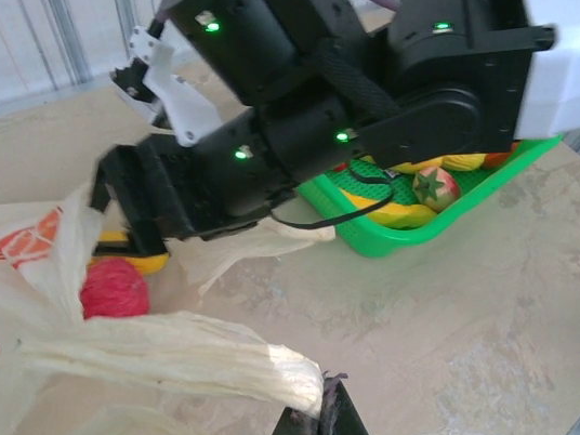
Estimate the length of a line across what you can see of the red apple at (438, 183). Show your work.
Actual size ≈ 4.9 cm
Endpoints: (418, 200), (450, 175)
Size in the image = √((450 − 418)² + (200 − 175)²) = 41 px
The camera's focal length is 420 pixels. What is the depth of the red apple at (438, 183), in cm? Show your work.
Depth = focal length × actual size ÷ size in the image = 420 × 4.9 ÷ 41 = 50.2 cm
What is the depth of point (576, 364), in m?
0.485
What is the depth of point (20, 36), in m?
0.525
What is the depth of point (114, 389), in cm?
38.8
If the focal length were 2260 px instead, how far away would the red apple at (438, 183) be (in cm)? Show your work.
Depth = focal length × actual size ÷ size in the image = 2260 × 4.9 ÷ 41 = 270.1 cm
